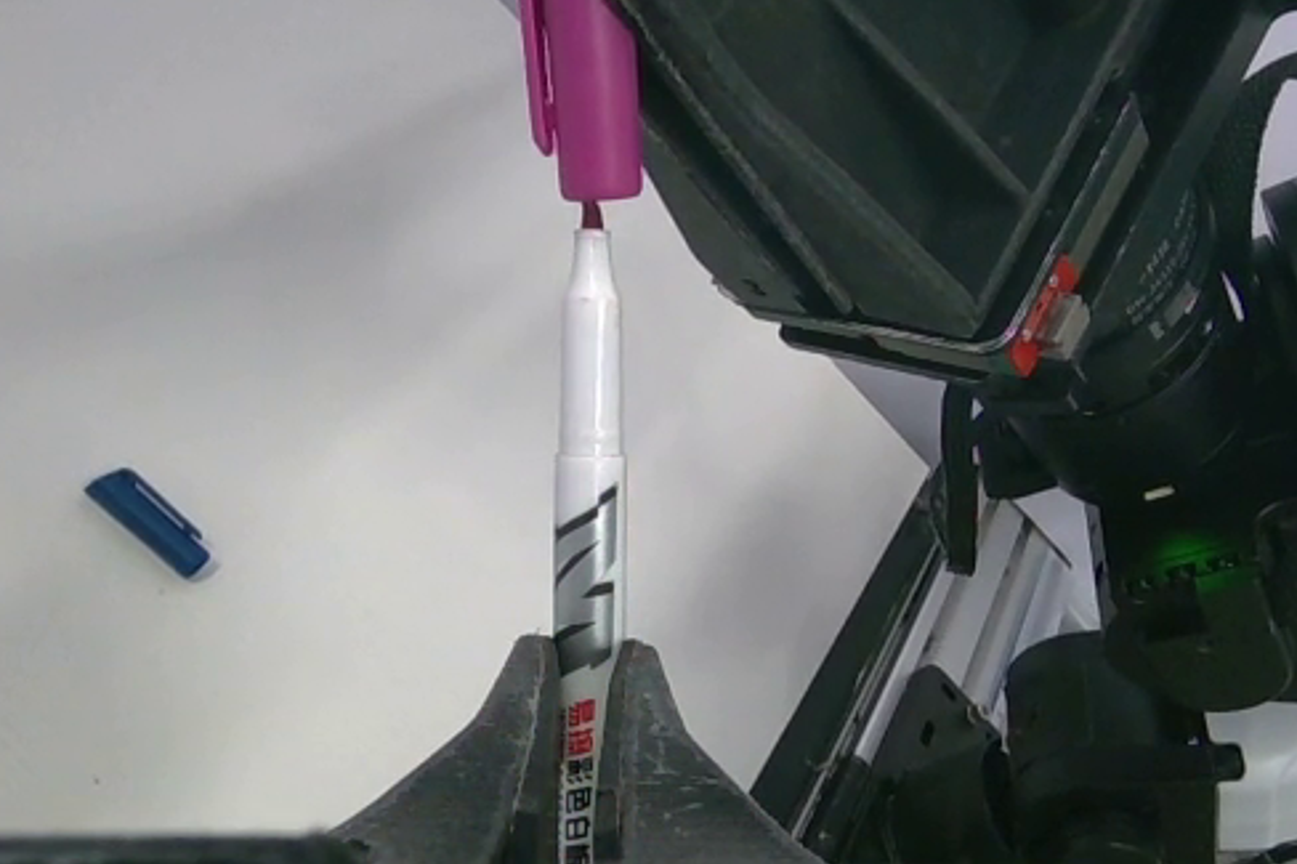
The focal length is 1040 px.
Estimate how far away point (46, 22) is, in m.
0.405
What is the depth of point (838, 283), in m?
0.172
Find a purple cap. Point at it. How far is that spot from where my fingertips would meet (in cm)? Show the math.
Where the fingertips would meet: at (649, 678), depth ~ 14.9 cm
Purple cap: at (580, 54), depth ~ 13.0 cm
Forward = object depth - fingertip depth = 13.0 - 14.9 = -1.9 cm
Right of the fingertips ~ -0.9 cm
Down from the fingertips ~ -8.1 cm
Distance = sqrt(forward**2 + right**2 + down**2) = sqrt((-1.9)**2 + (-0.9)**2 + (-8.1)**2) = 8.4 cm
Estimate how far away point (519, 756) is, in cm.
10.3
